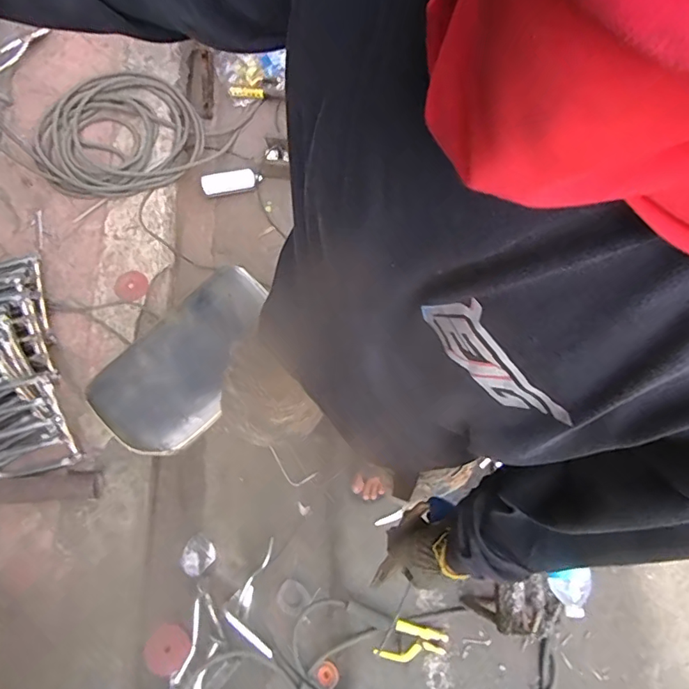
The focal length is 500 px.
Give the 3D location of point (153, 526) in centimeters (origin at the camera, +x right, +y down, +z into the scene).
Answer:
(-46.8, 44.5, 121.2)

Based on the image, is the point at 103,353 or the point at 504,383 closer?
the point at 504,383

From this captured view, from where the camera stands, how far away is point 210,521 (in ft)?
4.174

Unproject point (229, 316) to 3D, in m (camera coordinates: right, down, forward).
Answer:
(-0.262, -0.065, 1.129)

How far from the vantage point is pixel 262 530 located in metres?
1.278

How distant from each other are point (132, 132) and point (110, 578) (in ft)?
3.907

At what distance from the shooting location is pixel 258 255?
4.848ft

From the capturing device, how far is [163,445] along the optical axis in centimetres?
105.1

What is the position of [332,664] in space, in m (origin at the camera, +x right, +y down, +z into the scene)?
(-0.029, 0.752, 1.164)

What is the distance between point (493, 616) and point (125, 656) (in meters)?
0.821

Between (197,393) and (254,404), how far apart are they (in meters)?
0.385

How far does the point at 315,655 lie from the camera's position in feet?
3.847

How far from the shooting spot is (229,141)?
1.557 metres

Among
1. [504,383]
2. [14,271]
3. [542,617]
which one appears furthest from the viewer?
[14,271]

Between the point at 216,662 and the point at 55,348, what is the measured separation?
0.852 metres

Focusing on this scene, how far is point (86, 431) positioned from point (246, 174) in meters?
0.861

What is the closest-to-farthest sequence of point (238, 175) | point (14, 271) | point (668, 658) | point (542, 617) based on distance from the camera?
1. point (542, 617)
2. point (668, 658)
3. point (14, 271)
4. point (238, 175)

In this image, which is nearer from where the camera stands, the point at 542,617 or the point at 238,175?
the point at 542,617

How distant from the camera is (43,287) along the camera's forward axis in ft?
4.236

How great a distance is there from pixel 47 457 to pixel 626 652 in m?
1.399

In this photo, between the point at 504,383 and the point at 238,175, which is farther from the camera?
the point at 238,175

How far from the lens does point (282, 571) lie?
123.7 centimetres

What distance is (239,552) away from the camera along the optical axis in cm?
125.2
